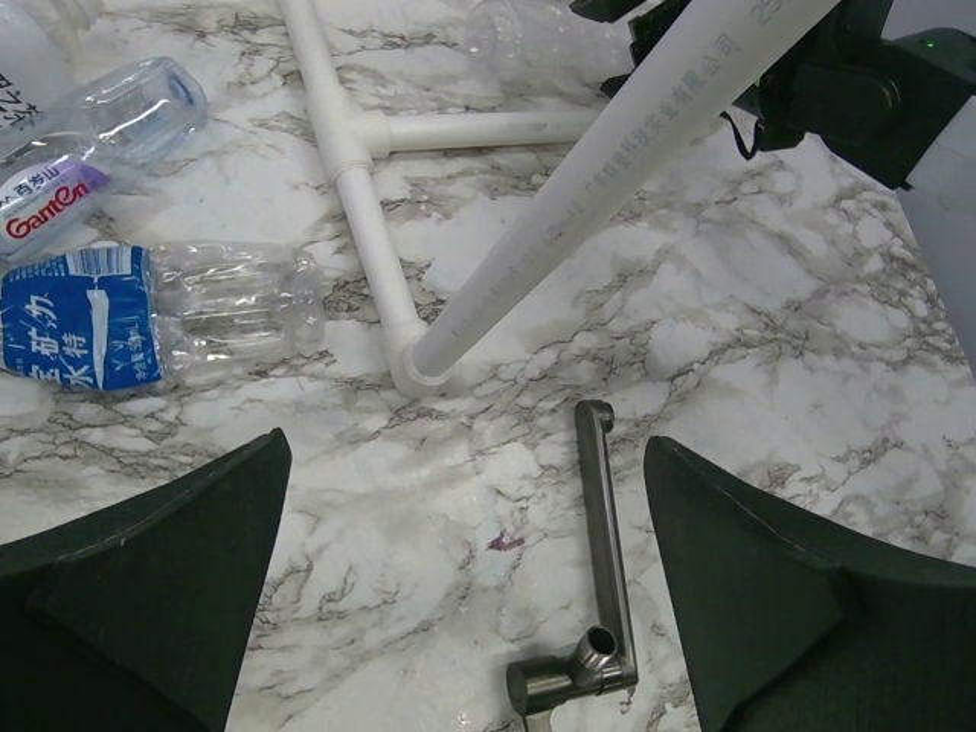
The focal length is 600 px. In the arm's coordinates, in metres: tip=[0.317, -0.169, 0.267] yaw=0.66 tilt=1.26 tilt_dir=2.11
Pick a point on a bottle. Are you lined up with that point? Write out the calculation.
Bottle: at (107, 133)
Spot straight below the gripper: (338, 539)
Gap right in the image: about -0.160 m
Gap up in the image: about 0.220 m
Image right, in the arm's axes = (cos(yaw), sin(yaw)) = (cos(0.66), sin(0.66)) = (0.790, 0.613)
Image up, in the arm's axes = (-sin(yaw), cos(yaw)) = (-0.613, 0.790)
Move = gap right * image right + gap up * image up = -0.160 * (0.790, 0.613) + 0.220 * (-0.613, 0.790) = (-0.261, 0.076) m
Goal = tip + move = (0.317, -0.169) + (-0.261, 0.076) = (0.056, -0.093) m
Length of the move = sqrt((-0.261)^2 + 0.076^2) = 0.272 m
Lined up (within 0.02 m)? 0.272 >= 0.02, so no
